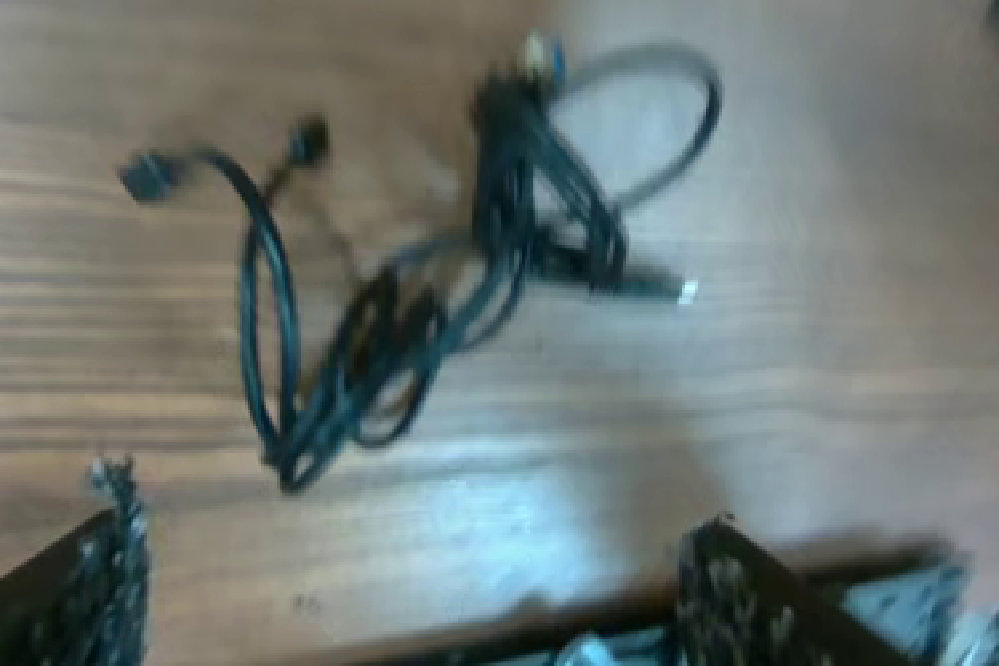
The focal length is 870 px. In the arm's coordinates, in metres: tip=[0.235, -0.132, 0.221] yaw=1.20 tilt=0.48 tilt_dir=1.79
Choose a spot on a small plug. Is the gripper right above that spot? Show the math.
Small plug: at (150, 174)
Where the gripper would land: (159, 224)
Offset right in the picture ~ -0.003 m
Offset up in the picture ~ 0.018 m
Picture right, in the arm's axes = (cos(yaw), sin(yaw)) = (cos(1.20), sin(1.20)) = (0.362, 0.932)
Picture up, in the arm's axes = (-sin(yaw), cos(yaw)) = (-0.932, 0.362)
Move = offset right * picture right + offset up * picture up = -0.003 * (0.362, 0.932) + 0.018 * (-0.932, 0.362) = (-0.018, 0.004) m
Target = tip + move = (0.235, -0.132) + (-0.018, 0.004) = (0.217, -0.128) m
Distance to move = sqrt((-0.018)**2 + 0.004**2) = 0.018 m
Lined up (within 0.02 m)? 0.018 < 0.02, so yes
